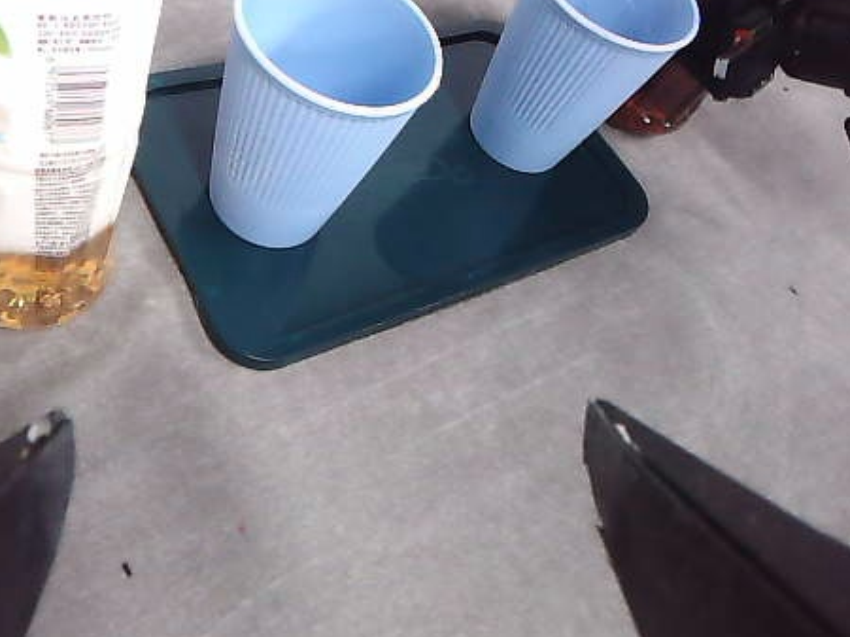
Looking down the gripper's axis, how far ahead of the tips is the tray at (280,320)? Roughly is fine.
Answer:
~22 cm.
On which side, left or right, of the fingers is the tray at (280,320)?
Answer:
Left.
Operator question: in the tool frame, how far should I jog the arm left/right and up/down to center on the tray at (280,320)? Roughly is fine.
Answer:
Left by 2 cm and down by 9 cm.
